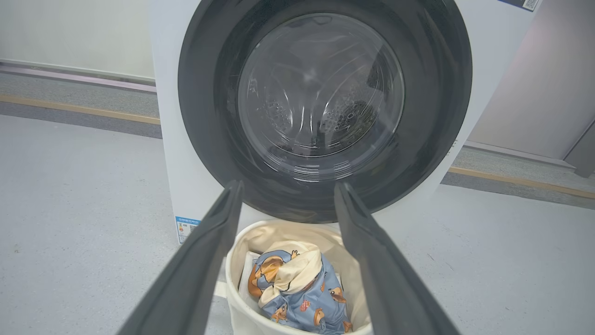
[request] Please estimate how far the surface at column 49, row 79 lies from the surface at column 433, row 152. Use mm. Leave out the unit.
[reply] 1839
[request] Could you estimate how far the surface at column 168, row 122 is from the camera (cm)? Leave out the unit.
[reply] 44.1
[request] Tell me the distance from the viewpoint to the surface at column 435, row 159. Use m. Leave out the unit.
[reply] 0.424
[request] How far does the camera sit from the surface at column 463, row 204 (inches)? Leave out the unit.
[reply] 43.7
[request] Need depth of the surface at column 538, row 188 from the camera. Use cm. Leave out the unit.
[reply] 134.2
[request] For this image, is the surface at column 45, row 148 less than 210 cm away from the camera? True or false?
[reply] True.
